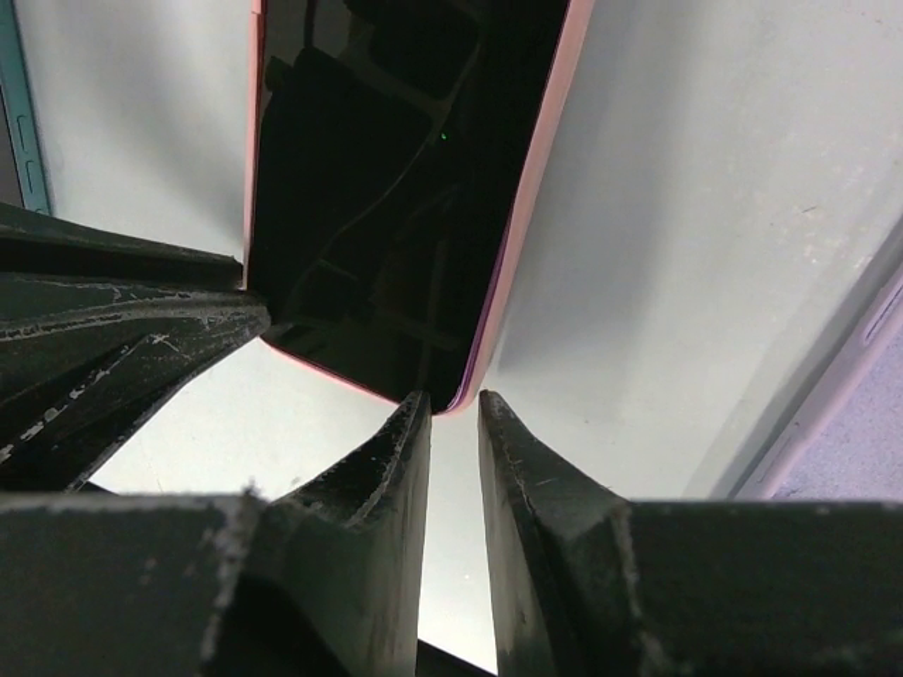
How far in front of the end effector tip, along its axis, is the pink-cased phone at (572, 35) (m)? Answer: 0.034 meters more.
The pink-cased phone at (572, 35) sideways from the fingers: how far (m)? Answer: For the pink-cased phone at (572, 35): 0.024 meters right.
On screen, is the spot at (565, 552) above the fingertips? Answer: No.
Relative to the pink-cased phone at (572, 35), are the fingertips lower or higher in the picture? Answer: In the picture, the fingertips appear lower than the pink-cased phone at (572, 35).
